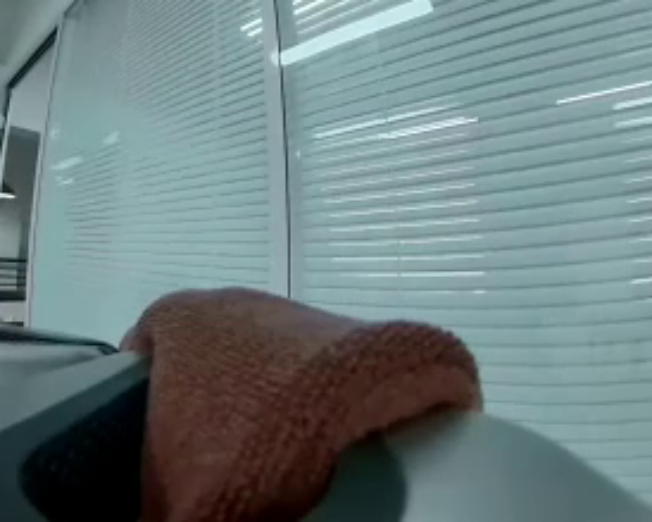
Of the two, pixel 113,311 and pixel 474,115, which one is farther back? pixel 113,311
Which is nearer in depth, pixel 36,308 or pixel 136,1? pixel 136,1
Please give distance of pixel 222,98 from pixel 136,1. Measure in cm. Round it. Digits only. 56
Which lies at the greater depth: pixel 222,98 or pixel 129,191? pixel 129,191
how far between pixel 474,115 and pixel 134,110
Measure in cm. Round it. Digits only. 77
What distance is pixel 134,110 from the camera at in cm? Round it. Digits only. 77
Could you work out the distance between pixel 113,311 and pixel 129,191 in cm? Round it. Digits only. 31
